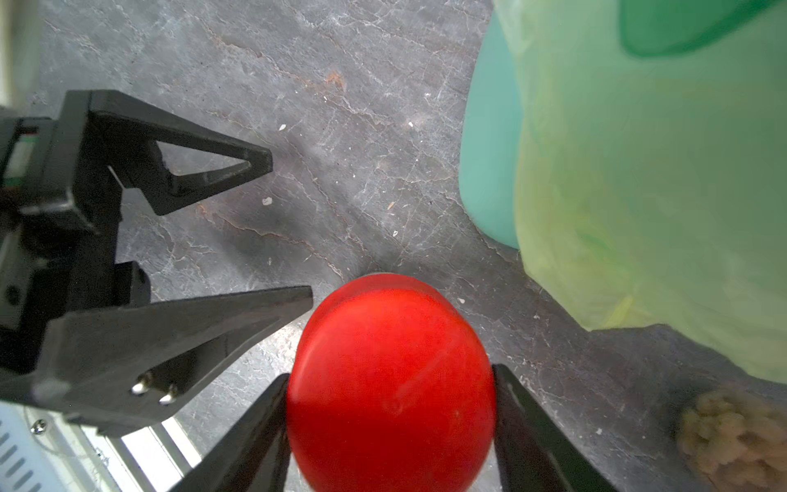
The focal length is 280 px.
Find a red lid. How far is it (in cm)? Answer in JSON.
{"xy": [392, 390], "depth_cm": 7.7}
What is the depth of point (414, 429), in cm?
7.7
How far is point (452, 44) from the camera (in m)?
0.238
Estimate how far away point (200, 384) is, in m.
0.119
